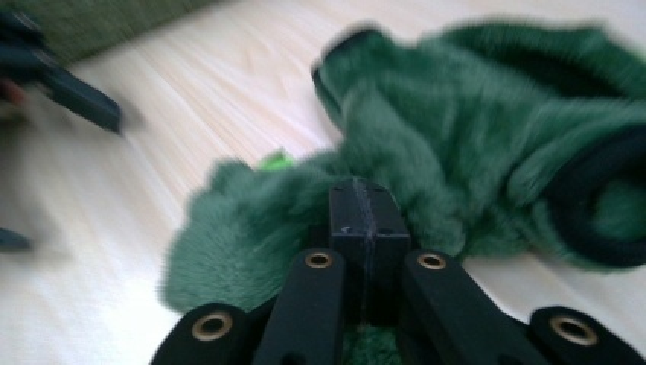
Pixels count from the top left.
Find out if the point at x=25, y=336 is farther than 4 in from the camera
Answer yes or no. Yes.
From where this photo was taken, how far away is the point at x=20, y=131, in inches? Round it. Looks like 9 in.
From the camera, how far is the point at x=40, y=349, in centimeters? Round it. The camera is 14 cm from the point at x=40, y=349.
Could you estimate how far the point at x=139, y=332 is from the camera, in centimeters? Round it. 14 cm.
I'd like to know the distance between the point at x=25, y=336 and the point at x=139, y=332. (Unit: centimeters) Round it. About 5 cm apart.
